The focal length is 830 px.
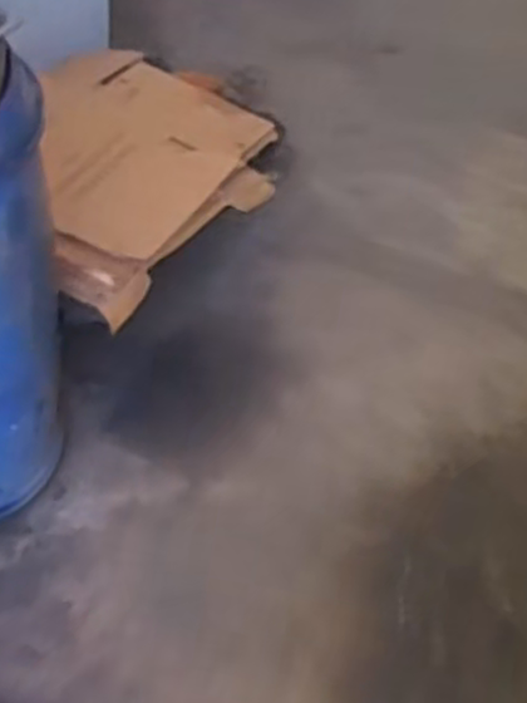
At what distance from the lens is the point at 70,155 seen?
6.556ft

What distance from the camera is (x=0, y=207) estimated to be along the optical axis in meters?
1.382

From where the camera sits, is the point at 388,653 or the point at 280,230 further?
the point at 280,230

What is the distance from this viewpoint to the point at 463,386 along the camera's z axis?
237.3 cm

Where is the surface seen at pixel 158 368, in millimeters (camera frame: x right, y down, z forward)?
(-296, 53, 2367)

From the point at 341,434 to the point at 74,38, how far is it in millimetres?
1265

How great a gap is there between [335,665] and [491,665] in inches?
14.32

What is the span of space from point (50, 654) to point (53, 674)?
1.86 inches

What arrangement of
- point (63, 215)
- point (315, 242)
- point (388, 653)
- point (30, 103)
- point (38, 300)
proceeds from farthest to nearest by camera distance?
1. point (315, 242)
2. point (63, 215)
3. point (388, 653)
4. point (38, 300)
5. point (30, 103)

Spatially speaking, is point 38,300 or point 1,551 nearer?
point 38,300

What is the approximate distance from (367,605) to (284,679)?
0.285 m

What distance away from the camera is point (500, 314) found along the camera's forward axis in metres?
2.659

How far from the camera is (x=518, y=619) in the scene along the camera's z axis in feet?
6.219

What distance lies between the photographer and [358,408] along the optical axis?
2.221m

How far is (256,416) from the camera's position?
7.318ft

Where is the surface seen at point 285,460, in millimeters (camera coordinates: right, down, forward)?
(56, 278, 2099)

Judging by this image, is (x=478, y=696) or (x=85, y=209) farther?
(x=85, y=209)

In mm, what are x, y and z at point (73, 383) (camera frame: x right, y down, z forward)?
(-515, 90, 2252)

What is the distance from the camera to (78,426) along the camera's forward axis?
6.994 ft

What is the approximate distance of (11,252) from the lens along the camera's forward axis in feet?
4.717

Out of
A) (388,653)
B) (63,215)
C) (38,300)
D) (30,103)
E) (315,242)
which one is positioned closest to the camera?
(30,103)

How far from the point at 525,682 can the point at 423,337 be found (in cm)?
104.0

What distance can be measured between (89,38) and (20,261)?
1193mm
